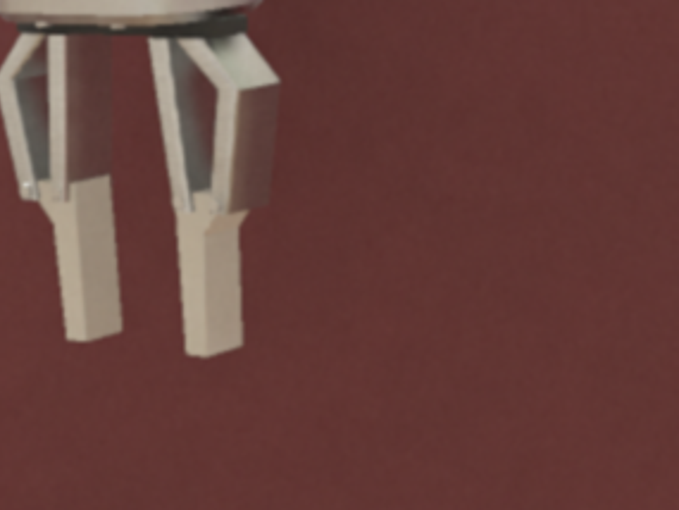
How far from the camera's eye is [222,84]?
818mm

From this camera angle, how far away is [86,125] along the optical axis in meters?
0.874

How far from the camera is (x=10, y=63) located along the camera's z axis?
34.56 inches

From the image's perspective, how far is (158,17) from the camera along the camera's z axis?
2.668 feet

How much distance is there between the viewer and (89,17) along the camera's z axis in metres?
0.826

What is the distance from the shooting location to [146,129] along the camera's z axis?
950 mm

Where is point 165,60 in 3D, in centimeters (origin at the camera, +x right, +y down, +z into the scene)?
(-5.5, -6.2, 83.1)

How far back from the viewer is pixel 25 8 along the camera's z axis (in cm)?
84.2

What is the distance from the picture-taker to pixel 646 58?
881 mm

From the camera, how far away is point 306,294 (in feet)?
3.122

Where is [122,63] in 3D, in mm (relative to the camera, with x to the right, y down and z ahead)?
(-78, -69, 944)
